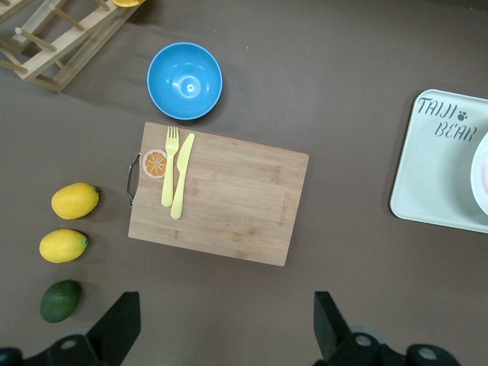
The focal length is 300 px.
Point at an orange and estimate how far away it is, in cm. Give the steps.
Position in the image: (155, 158)
Edges: (154, 149), (154, 178)
Apparent size = 178 - 149 = 29 px
Real size ≈ 5.6 cm
Depth = focal length × real size / apparent size = 300 × 5.6 / 29 = 57.9 cm
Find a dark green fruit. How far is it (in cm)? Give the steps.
Position in the image: (59, 300)
Edges: (44, 293), (75, 308)
Apparent size = √((75 - 44)² + (308 - 293)²) = 34 px
Real size ≈ 6.6 cm
Depth = focal length × real size / apparent size = 300 × 6.6 / 34 = 58.2 cm
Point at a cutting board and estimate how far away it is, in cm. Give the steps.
Position in the image: (242, 186)
Edges: (139, 179), (296, 211)
Apparent size = √((296 - 139)² + (211 - 179)²) = 160 px
Real size ≈ 32.2 cm
Depth = focal length × real size / apparent size = 300 × 32.2 / 160 = 60.4 cm
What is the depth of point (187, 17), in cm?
56.4
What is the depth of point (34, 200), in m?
0.605
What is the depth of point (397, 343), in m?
0.654
